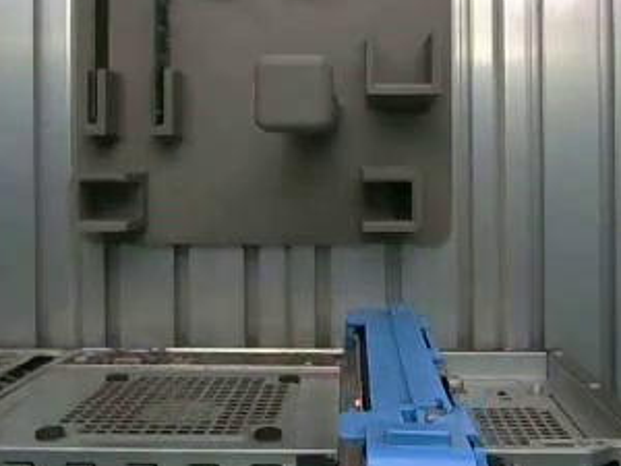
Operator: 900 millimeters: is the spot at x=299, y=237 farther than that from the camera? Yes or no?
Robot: no
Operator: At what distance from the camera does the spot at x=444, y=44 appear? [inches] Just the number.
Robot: 17.5
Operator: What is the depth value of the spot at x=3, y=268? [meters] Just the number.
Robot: 0.477
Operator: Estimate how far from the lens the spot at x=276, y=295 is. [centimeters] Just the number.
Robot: 46.5
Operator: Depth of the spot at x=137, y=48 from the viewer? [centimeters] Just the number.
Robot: 45.1
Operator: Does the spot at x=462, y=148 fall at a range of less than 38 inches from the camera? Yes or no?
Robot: yes
